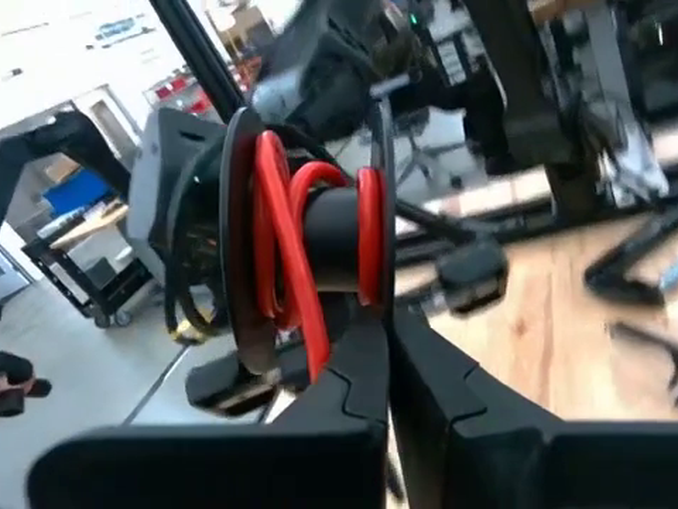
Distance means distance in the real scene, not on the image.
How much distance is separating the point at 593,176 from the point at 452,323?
22.9 centimetres

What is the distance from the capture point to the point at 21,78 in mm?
4539

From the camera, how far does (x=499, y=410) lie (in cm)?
6.0

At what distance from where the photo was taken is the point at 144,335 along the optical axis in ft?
10.211

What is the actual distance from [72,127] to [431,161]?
2564 millimetres

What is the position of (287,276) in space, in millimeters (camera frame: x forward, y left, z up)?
(111, 12, -5)

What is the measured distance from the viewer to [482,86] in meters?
2.074

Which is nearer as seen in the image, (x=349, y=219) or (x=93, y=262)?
(x=349, y=219)

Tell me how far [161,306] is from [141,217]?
346.3 cm

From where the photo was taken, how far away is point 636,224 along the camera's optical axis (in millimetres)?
499

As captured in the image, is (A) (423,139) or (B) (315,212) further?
(A) (423,139)

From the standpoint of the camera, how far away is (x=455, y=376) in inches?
2.74

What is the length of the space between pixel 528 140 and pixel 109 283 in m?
3.667

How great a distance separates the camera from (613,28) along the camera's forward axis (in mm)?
1846

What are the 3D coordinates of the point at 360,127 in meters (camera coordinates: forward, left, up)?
(0.290, -0.014, 0.080)

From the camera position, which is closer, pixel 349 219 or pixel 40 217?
pixel 349 219

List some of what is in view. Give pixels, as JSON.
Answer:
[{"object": "cords", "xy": [298, 232]}]

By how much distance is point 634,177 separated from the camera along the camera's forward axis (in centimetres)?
52.0
